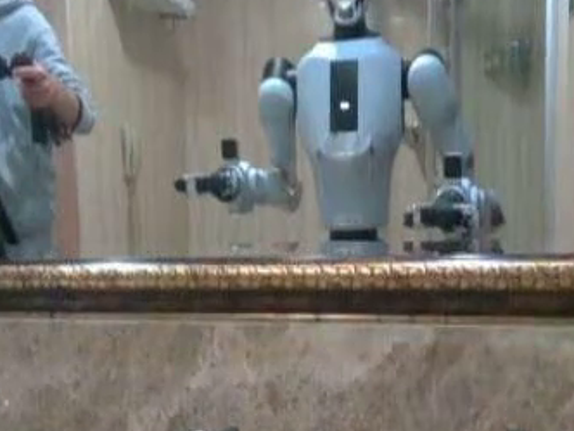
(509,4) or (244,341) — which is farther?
(509,4)

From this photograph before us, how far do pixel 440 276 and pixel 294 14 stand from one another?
2.78 m

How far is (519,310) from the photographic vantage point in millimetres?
586

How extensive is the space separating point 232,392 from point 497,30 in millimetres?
2196

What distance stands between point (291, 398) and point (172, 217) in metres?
2.62

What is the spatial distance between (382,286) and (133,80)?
8.046 ft

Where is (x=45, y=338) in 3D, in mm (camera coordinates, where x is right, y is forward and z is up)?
(-301, 746, -117)

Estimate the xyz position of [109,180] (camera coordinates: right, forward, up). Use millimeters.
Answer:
(-782, 2657, 112)

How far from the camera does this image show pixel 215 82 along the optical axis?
10.907 feet

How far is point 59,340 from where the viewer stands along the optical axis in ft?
2.43

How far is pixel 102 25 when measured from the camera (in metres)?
2.62

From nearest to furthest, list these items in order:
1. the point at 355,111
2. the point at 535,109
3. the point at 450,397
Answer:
the point at 450,397 < the point at 355,111 < the point at 535,109

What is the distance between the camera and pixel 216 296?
26.33 inches

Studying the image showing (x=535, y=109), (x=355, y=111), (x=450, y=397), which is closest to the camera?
(x=450, y=397)

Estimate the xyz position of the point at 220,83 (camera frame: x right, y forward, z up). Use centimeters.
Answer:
(-36.2, 331.8, 55.4)

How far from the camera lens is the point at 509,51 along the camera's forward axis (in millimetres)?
2461

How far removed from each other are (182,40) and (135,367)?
9.182ft

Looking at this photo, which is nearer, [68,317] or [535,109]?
[68,317]

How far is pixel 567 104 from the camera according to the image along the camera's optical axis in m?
2.10

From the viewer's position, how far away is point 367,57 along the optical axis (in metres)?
1.46

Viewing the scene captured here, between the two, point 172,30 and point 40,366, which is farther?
point 172,30

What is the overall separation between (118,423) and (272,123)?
972 mm

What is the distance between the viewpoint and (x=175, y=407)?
2.297ft
